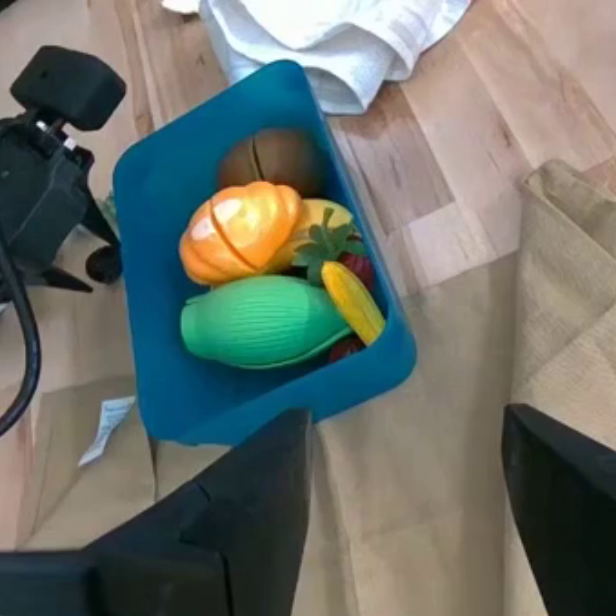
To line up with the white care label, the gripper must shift left.
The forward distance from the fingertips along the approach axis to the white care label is 222 millimetres.
